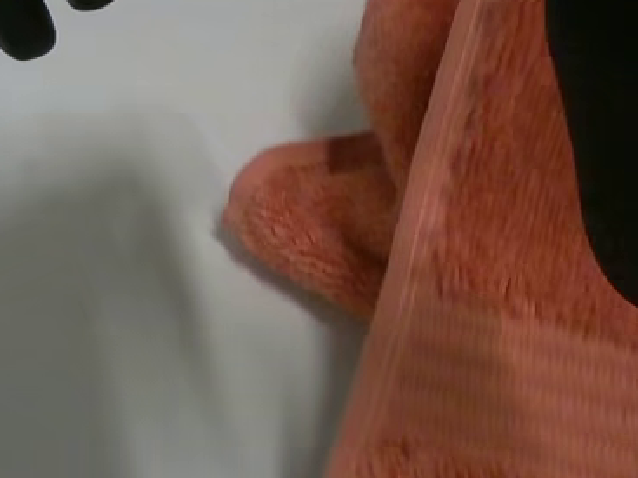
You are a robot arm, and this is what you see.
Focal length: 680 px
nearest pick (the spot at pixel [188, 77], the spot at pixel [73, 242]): The spot at pixel [73, 242].
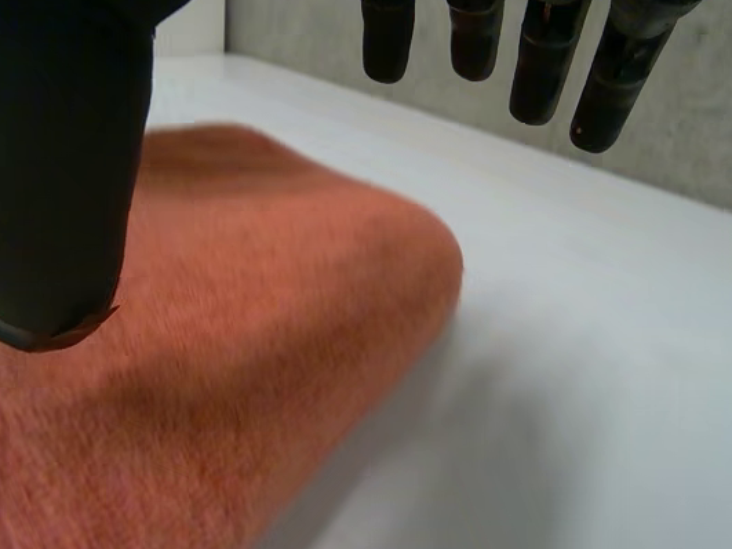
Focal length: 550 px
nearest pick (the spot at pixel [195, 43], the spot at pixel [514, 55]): The spot at pixel [514, 55].
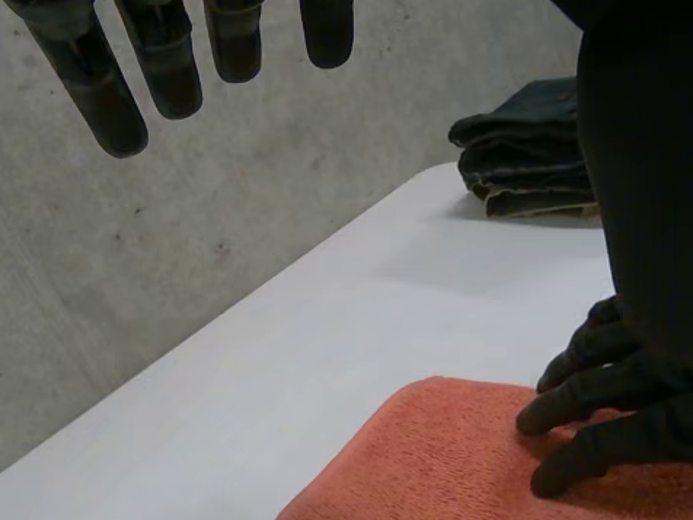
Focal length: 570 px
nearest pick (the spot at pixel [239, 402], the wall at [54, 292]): The spot at pixel [239, 402].
